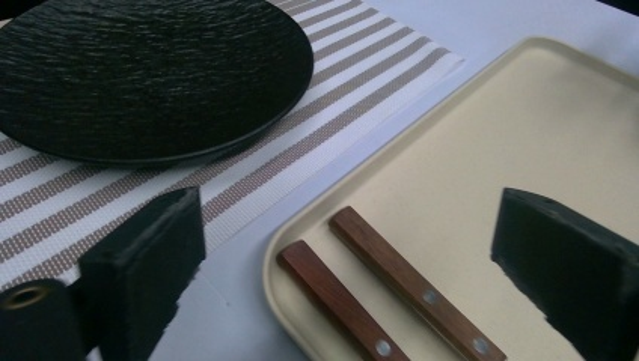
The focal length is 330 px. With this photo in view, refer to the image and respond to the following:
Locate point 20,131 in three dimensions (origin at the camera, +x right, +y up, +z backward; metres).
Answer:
(-0.156, 0.026, -0.170)

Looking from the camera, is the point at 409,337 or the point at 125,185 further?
the point at 125,185

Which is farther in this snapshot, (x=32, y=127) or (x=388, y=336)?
(x=32, y=127)

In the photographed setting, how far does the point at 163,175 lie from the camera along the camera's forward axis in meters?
0.19

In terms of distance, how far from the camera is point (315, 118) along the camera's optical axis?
9.32 inches

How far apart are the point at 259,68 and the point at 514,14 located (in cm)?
33.5

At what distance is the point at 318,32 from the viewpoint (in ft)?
1.02

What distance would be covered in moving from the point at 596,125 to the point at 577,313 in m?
0.28

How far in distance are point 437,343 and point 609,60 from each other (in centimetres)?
37.9

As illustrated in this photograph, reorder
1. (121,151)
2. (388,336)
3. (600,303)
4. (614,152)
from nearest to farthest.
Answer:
(600,303) → (388,336) → (121,151) → (614,152)

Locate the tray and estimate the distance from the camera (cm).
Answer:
(528, 128), 25.6 cm

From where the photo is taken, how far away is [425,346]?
151 millimetres

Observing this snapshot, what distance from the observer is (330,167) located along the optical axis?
21.1 centimetres

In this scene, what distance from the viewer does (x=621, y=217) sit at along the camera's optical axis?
0.703 ft

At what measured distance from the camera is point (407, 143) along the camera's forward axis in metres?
0.22

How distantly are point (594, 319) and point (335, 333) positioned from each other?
105 mm

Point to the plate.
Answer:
[143,75]

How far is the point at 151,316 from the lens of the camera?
6.6 centimetres

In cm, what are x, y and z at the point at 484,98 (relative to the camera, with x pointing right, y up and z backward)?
(13.8, 6.9, -27.2)
